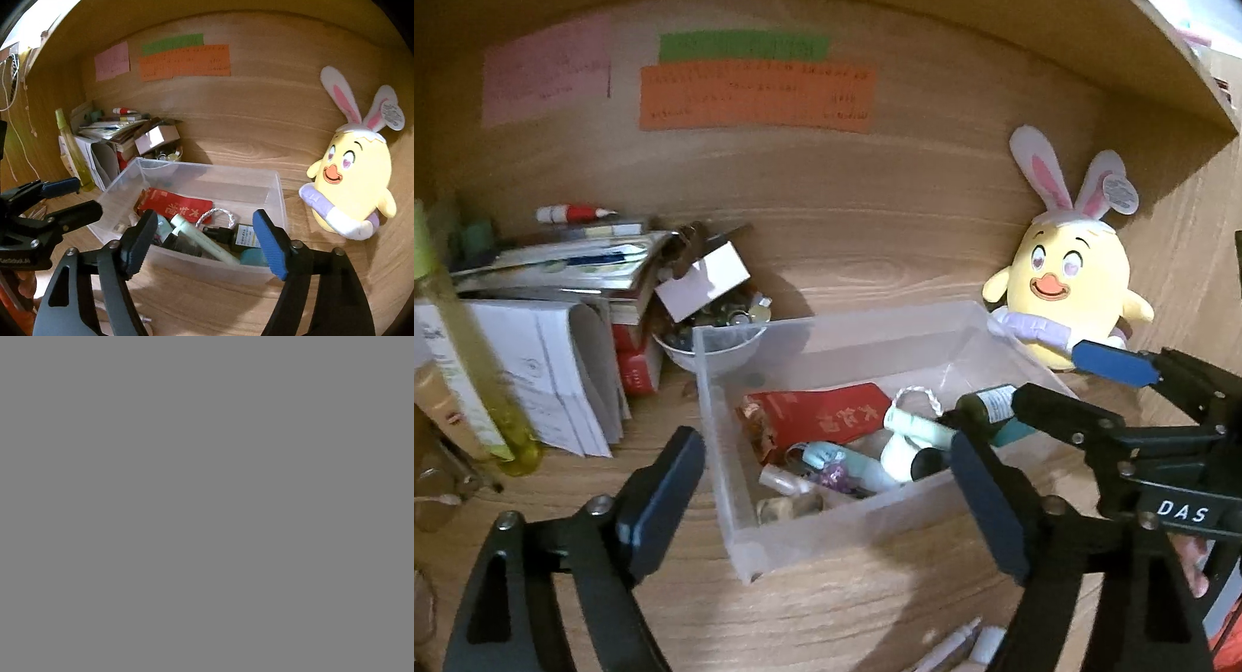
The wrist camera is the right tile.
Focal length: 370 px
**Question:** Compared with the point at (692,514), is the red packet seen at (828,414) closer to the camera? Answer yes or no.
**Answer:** No.

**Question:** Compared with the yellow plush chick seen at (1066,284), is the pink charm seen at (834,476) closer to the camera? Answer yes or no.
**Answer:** Yes.

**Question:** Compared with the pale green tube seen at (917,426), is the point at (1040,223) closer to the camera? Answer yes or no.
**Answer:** No.

